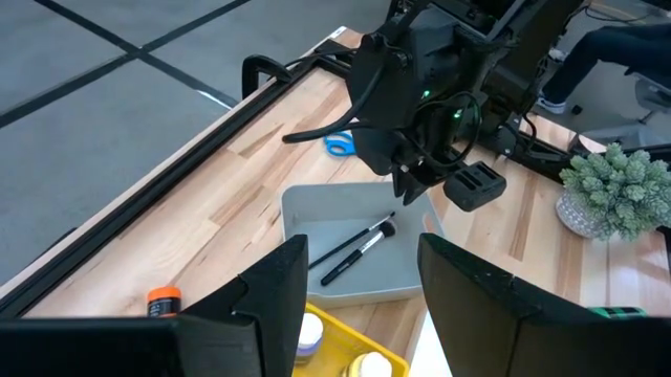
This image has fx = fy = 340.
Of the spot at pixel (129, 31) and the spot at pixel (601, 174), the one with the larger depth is the spot at pixel (129, 31).
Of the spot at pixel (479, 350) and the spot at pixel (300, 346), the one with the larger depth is the spot at pixel (300, 346).
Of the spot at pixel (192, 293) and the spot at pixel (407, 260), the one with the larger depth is the spot at pixel (407, 260).
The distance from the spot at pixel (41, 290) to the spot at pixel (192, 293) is 15.5 cm.
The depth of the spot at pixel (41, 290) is 36.6 cm.
